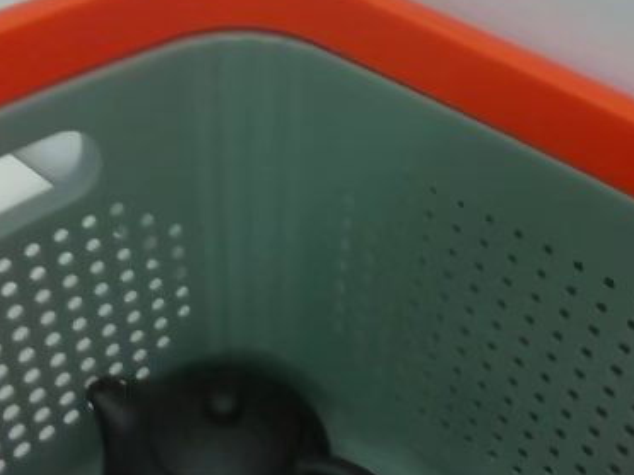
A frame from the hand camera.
depth of the spot at (588, 460) (millimeters): 343
depth of the spot at (116, 463) (millimeters): 367
est. distance the spot at (588, 460) to the spot at (14, 300) (millimeters): 194
sensor-to-spot at (14, 300) distance (millimeters): 335
3D distance between the spot at (120, 198) and the spot at (544, 470) (millimeters): 173
